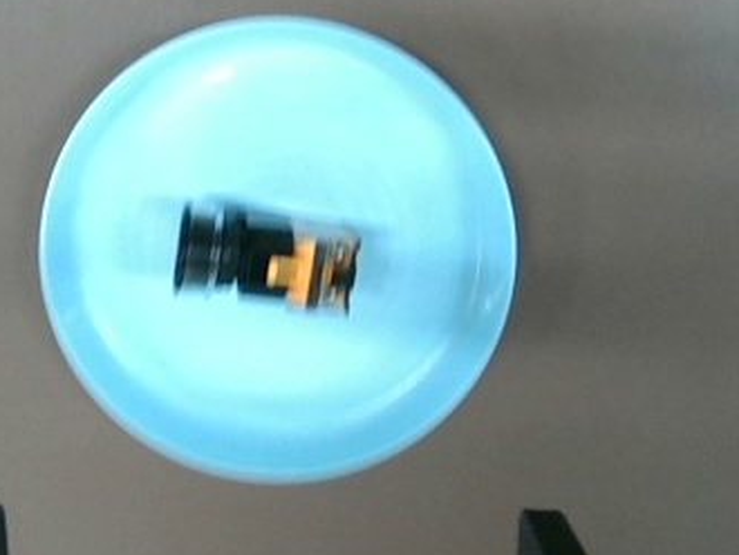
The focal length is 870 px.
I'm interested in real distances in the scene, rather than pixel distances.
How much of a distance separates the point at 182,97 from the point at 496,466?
8.13 inches

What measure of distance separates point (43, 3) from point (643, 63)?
0.23m

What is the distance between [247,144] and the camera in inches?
13.20

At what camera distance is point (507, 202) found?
13.26 inches

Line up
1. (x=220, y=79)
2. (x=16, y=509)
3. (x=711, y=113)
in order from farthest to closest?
(x=16, y=509), (x=711, y=113), (x=220, y=79)

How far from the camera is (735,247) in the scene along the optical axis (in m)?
0.37

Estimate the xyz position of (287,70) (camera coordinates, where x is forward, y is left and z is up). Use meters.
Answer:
(0.325, 0.031, 0.079)

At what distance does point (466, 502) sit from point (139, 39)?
0.791 feet

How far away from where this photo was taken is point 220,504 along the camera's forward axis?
38.6 centimetres

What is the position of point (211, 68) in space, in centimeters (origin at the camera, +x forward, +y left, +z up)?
(32.2, 6.0, 8.0)

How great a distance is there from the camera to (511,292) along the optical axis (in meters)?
0.36

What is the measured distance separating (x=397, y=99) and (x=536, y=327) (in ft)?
0.37

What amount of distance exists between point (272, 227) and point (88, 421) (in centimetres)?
12.8

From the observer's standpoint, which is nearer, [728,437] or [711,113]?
[711,113]

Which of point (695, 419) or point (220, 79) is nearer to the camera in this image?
point (220, 79)

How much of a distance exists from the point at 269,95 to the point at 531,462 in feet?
0.64

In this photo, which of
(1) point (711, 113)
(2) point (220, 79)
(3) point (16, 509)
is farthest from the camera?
(3) point (16, 509)

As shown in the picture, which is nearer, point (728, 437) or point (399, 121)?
point (399, 121)

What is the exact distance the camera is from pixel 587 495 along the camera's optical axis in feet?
1.29

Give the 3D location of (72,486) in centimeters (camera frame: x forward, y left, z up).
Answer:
(37.9, 13.1, -9.2)

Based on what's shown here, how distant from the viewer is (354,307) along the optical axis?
359 mm

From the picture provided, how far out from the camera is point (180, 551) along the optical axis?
39.1 cm

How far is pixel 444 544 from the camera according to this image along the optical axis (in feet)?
1.30
